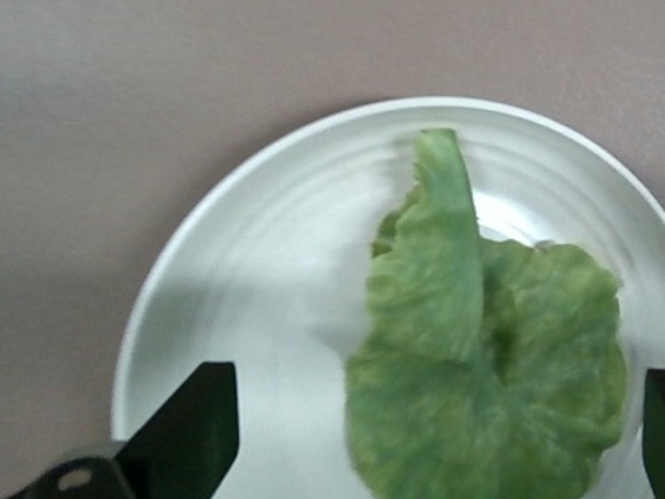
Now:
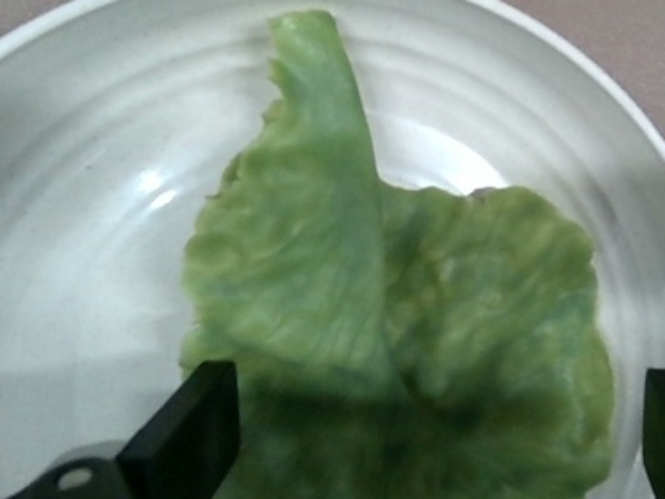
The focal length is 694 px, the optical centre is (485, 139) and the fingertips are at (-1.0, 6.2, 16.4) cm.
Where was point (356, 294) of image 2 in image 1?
[465, 315]
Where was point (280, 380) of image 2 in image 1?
[413, 368]
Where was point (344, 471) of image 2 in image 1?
[448, 425]
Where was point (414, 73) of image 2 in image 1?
[504, 164]
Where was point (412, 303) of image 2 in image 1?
[495, 317]
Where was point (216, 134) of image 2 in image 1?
[372, 200]
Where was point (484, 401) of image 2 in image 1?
[539, 385]
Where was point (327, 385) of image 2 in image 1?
[442, 372]
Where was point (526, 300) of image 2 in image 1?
[571, 319]
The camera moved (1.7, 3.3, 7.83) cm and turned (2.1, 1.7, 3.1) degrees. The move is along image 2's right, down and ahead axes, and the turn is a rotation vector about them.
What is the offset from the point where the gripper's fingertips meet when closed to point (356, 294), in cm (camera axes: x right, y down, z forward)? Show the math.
In image 1: (465, 315)
Lens distortion: small
Without the rotation = (465, 315) rotated by (-2.1, -1.7, -3.1) degrees = (454, 344)
Shift in x = 454 - 356 = 98 px
Pixels from centre = 454 - 485 = -31 px
Depth = (focal length * move right - pixels from centre * move ahead) / shift = (694 * 1.7 - (-31) * 7.83) / 98 = (1179.8 - (-242.73)) / 98 = 1422.53 / 98 = 14.5 cm
Right of the camera = (x - centre x) * depth / focal length = (356 - 485) * 14.5 / 694 = -2.7 cm
Down from the camera = (y - centre y) * depth / focal length = (294 - 139) * 14.5 / 694 = 3.2 cm
Offset = (right, down, depth) - fingertips = (-2.7, 3.2, 14.5) - (-1.0, 6.2, 16.4) = (-1.7, -3.0, -1.9) cm
Between the fingers? no
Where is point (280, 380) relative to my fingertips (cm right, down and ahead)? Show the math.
In image 1: (413, 368)
Lens distortion: small
Without the rotation = (413, 368) rotated by (-2.1, -1.7, -3.1) degrees = (404, 402)
Shift in x = 404 - 280 = 124 px
Pixels from centre = 404 - 485 = -81 px
Depth = (focal length * move right - pixels from centre * move ahead) / shift = (694 * 1.7 - (-81) * 7.83) / 124 = (1179.8 - (-634.23)) / 124 = 1814.03 / 124 = 14.6 cm
Right of the camera = (x - centre x) * depth / focal length = (280 - 485) * 14.6 / 694 = -4.3 cm
Down from the camera = (y - centre y) * depth / focal length = (380 - 139) * 14.6 / 694 = 5.1 cm
Offset = (right, down, depth) - fingertips = (-4.3, 5.1, 14.6) - (-1.0, 6.2, 16.4) = (-3.3, -1.1, -1.8) cm
Between the fingers? maybe
